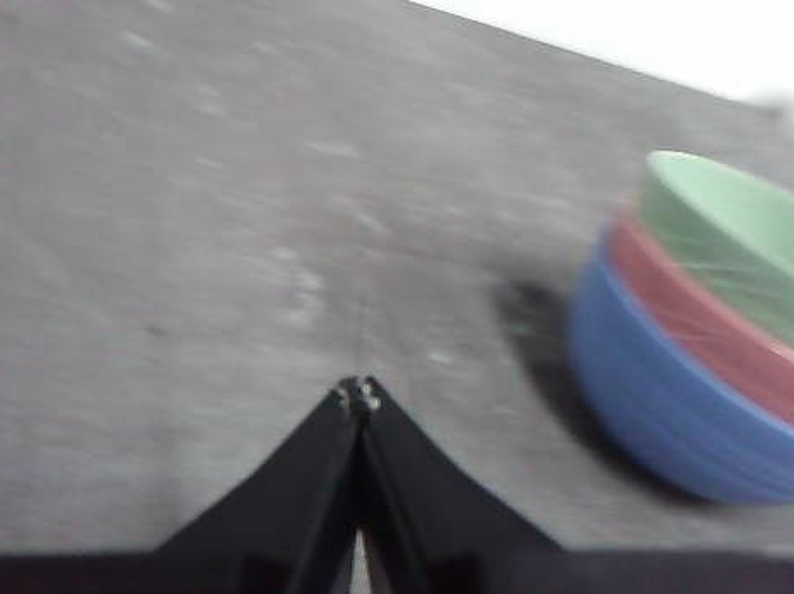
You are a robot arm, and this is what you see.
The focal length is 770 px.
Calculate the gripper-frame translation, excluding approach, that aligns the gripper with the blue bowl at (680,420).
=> Right by 12.3 cm / down by 9.4 cm.
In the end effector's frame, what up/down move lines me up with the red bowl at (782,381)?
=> Down by 6.8 cm.
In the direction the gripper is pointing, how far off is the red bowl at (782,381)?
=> Roughly 12.4 cm.
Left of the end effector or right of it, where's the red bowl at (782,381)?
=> Right.
